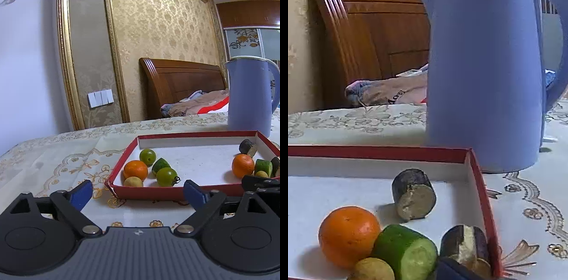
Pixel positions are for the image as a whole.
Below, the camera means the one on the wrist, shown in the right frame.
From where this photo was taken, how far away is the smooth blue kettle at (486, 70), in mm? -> 365 mm
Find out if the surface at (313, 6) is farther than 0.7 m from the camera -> yes
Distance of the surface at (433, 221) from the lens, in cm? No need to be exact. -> 28 cm
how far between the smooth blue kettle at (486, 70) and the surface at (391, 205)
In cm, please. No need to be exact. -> 18 cm
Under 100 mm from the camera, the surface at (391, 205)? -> no
